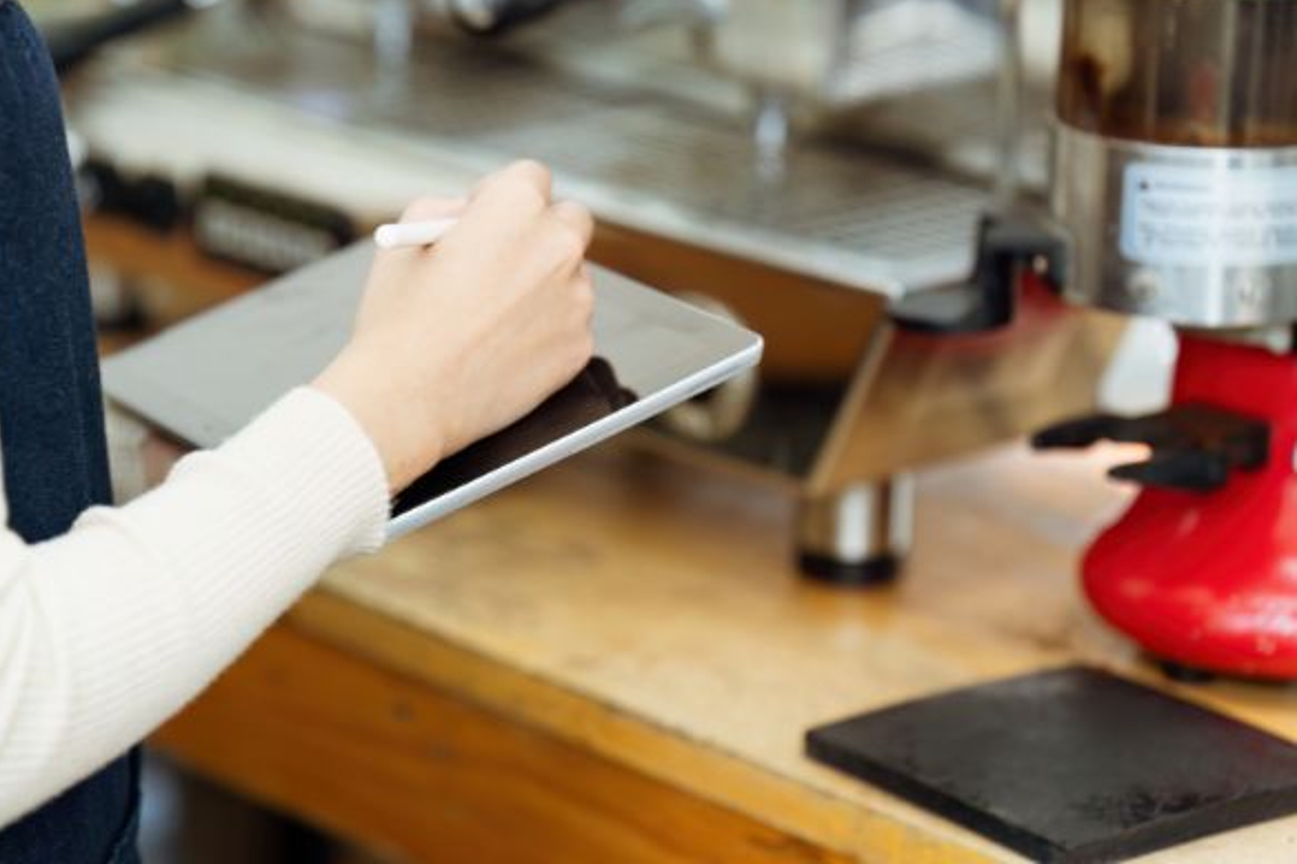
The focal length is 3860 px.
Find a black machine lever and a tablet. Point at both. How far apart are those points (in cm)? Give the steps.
Black machine lever: pixel (1173, 445), depth ≈ 182.0 cm
Tablet: pixel (318, 323), depth ≈ 172.9 cm
Difference in the image plane ≈ 40.5 cm
Depth difference = 182.0 - 172.9 = 9.1 cm
Distance = √(difference in the image plane² + depth difference²) = √(40.5² + 9.1²) = 41.5 cm
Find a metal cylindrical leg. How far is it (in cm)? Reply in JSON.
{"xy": [856, 531], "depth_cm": 197.9}
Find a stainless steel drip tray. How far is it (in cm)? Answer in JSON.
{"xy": [578, 141], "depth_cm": 214.0}
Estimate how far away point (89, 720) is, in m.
1.382
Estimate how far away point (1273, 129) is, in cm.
173.3
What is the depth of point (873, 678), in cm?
187.6
